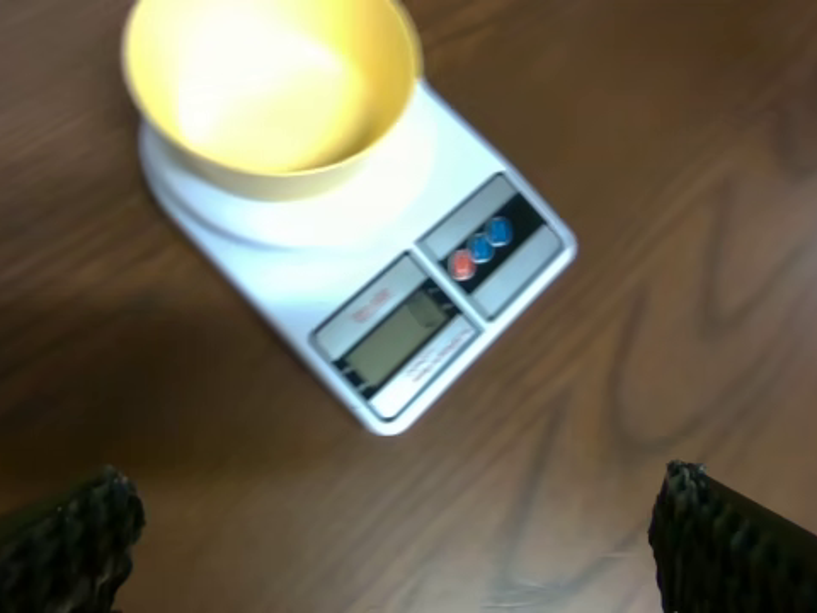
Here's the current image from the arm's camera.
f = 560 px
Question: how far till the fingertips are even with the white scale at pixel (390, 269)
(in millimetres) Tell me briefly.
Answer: 181 millimetres or so.

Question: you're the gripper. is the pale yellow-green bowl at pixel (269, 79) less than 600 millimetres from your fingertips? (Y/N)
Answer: Y

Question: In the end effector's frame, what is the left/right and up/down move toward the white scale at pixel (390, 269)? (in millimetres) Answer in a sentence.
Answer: You'd move 4 millimetres to the left and 31 millimetres down.

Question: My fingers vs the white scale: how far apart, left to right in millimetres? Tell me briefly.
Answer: From here, 4 millimetres to the left.

